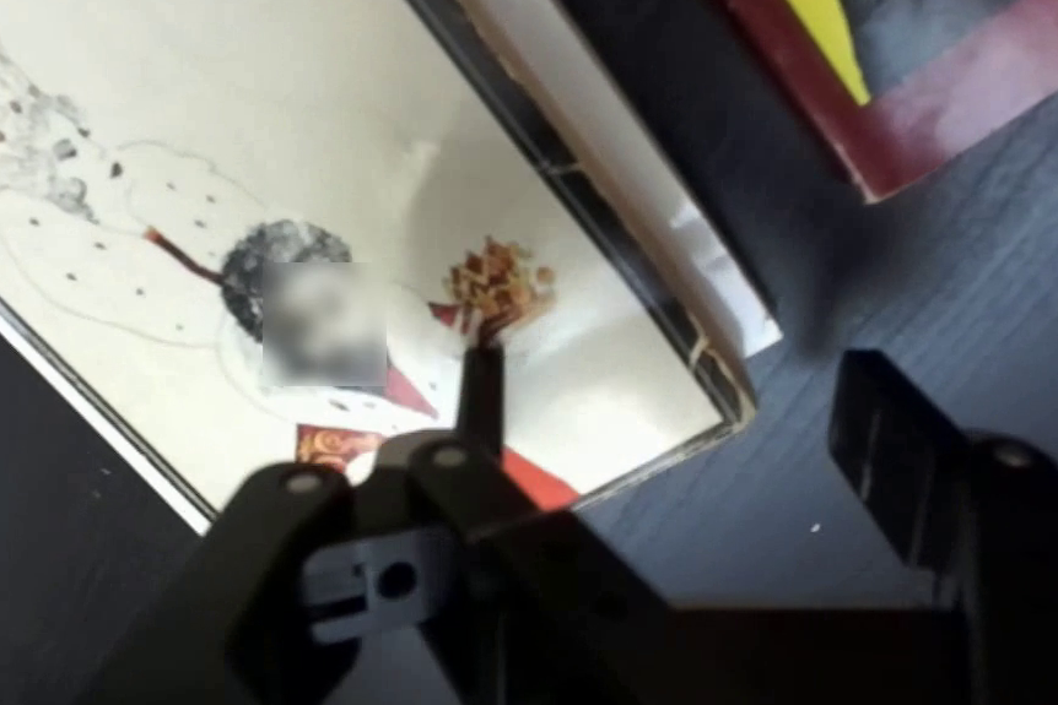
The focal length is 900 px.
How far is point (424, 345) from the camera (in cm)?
17.7
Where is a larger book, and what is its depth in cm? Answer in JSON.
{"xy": [627, 160], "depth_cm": 16.7}
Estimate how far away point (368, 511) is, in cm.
11.8
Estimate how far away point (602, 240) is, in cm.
16.5
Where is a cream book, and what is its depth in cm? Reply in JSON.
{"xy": [205, 110], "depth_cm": 16.5}
